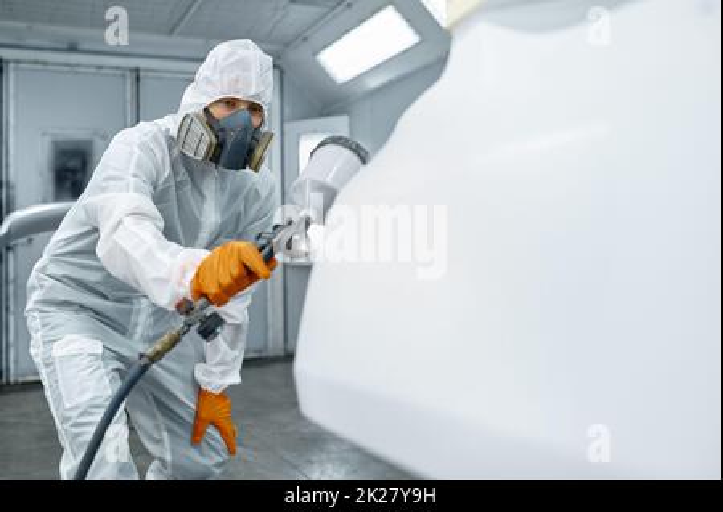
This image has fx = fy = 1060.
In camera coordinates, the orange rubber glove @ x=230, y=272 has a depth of 168 cm.
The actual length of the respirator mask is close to 18 cm.
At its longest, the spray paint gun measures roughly 68 cm.
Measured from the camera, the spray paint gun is 171 cm away.
